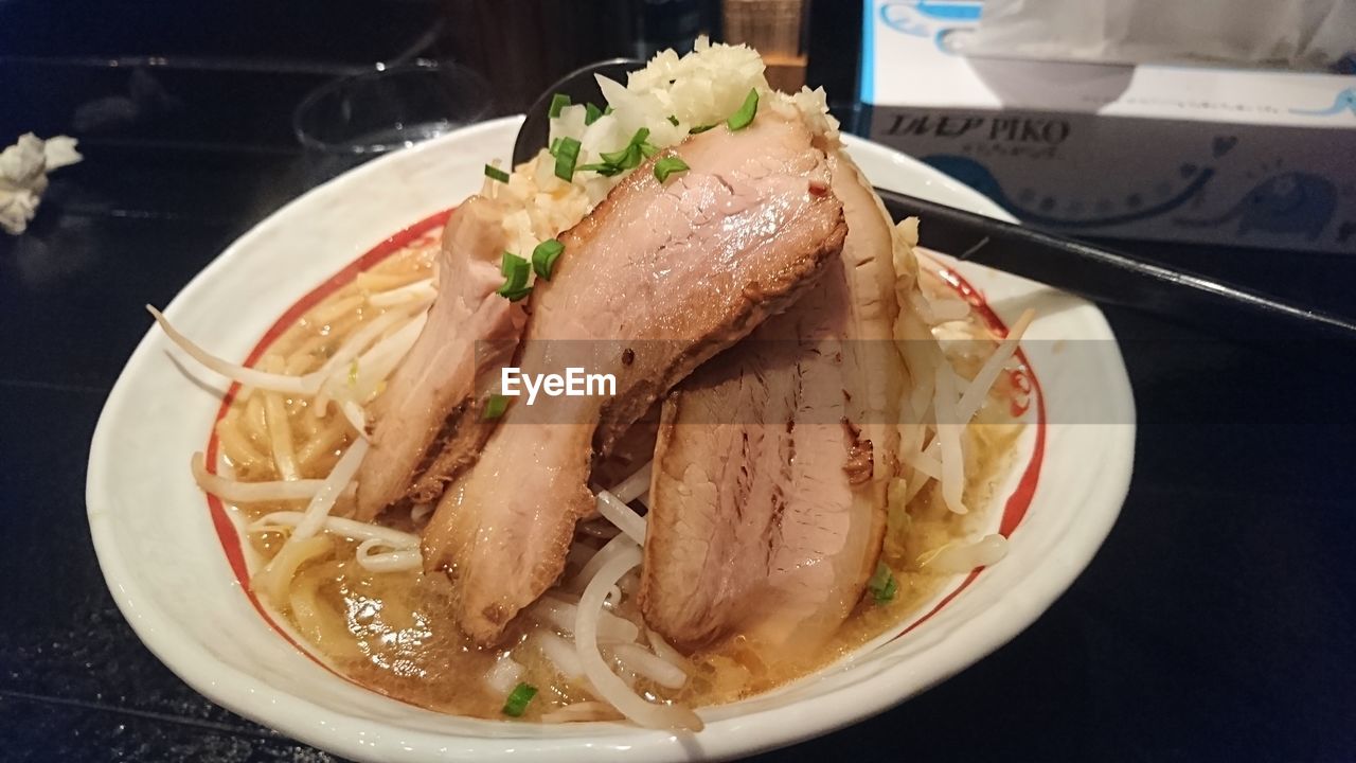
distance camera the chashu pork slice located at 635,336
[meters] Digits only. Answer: 0.184
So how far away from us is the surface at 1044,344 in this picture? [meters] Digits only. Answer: 0.223
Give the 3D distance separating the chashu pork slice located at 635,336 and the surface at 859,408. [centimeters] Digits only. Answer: 4.7
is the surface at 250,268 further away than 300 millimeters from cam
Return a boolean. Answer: false
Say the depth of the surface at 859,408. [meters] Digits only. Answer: 0.190
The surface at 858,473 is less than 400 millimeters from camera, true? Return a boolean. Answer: true
